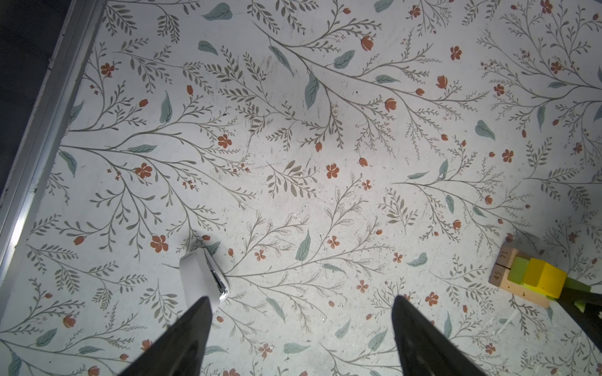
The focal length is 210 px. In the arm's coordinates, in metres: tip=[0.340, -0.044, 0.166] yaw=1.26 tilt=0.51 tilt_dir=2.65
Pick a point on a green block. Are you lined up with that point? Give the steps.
Green block: pixel (519, 264)
Spot straight below the gripper: (285, 239)
Gap right in the picture ~ 0.282 m
Gap up in the picture ~ -0.030 m
Picture right, in the arm's axes = (cos(yaw), sin(yaw)) = (cos(1.26), sin(1.26)) = (0.306, 0.952)
Picture up, in the arm's axes = (-sin(yaw), cos(yaw)) = (-0.952, 0.306)
Move = gap right * picture right + gap up * picture up = 0.282 * (0.306, 0.952) + (-0.030) * (-0.952, 0.306) = (0.115, 0.259) m
New position = tip + move = (0.340, -0.044) + (0.115, 0.259) = (0.455, 0.215) m
Length of the move = sqrt(0.115**2 + 0.259**2) = 0.283 m
Lined up (within 0.02 m)? 0.283 >= 0.02, so no
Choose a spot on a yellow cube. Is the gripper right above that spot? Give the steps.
Yellow cube: pixel (544, 278)
Spot straight below the gripper: (285, 239)
Gap right in the picture ~ 0.283 m
Gap up in the picture ~ -0.038 m
Picture right, in the arm's axes = (cos(yaw), sin(yaw)) = (cos(1.26), sin(1.26)) = (0.306, 0.952)
Picture up, in the arm's axes = (-sin(yaw), cos(yaw)) = (-0.952, 0.306)
Move = gap right * picture right + gap up * picture up = 0.283 * (0.306, 0.952) + (-0.038) * (-0.952, 0.306) = (0.123, 0.258) m
New position = tip + move = (0.340, -0.044) + (0.123, 0.258) = (0.463, 0.214) m
Length of the move = sqrt(0.123**2 + 0.258**2) = 0.286 m
Lined up (within 0.02 m)? 0.286 >= 0.02, so no
